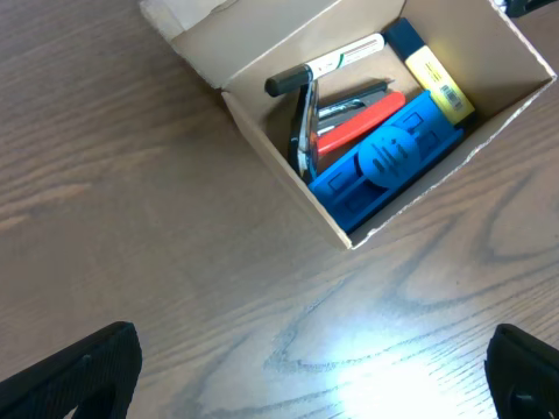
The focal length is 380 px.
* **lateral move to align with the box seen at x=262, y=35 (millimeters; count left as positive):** 32
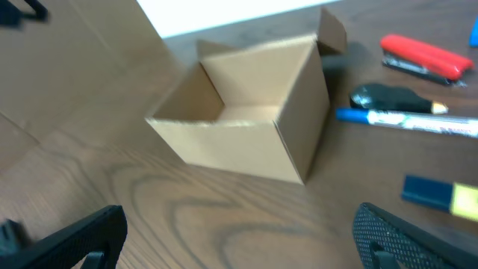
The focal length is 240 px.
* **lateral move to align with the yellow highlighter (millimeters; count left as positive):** -166
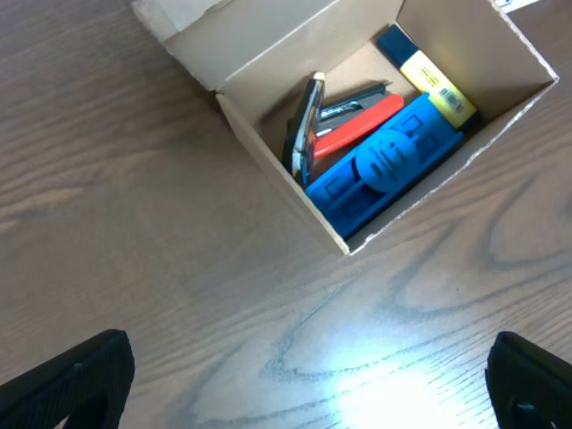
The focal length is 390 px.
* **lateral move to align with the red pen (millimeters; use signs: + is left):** -62
